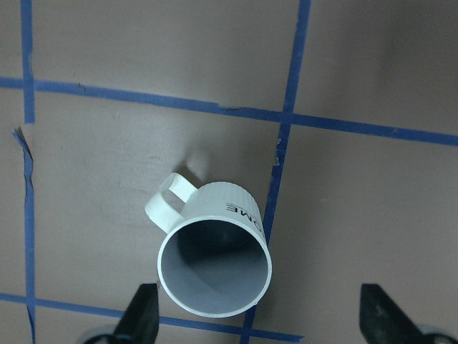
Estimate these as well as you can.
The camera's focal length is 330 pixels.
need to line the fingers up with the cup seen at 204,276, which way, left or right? Left
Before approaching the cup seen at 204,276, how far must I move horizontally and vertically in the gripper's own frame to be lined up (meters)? 0.034 m left, 0.036 m down
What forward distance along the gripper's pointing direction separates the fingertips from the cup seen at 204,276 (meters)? 0.103 m
